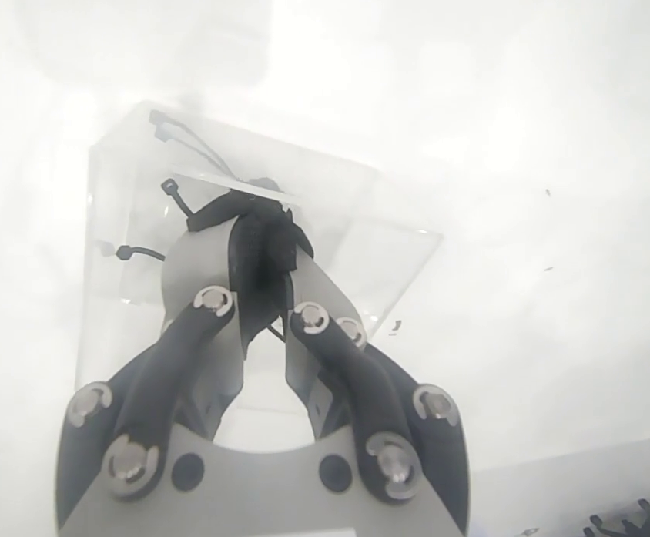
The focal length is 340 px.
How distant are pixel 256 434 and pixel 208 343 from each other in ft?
0.582

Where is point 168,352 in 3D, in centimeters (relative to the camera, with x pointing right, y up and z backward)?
(-3.7, -1.9, -7.7)

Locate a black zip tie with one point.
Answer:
[179,200]

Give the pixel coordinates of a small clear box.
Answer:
[400,275]

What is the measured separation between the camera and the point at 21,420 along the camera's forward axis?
18.0 centimetres

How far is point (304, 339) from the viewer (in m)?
0.087

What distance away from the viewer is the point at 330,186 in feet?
0.440

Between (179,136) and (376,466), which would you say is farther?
(179,136)

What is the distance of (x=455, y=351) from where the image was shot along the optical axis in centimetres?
22.2

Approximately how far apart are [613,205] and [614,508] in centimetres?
397.2

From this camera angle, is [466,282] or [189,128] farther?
[466,282]

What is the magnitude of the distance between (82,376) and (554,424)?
33.0cm

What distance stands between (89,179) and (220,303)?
7.2 centimetres

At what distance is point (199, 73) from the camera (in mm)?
97

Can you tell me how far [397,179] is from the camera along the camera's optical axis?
0.458 ft

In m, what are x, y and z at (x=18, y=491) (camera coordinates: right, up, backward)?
(-0.215, -0.155, -0.225)

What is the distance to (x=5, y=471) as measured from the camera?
0.207m

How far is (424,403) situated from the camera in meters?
0.083

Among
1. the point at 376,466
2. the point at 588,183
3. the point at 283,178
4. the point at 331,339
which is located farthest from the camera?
the point at 588,183
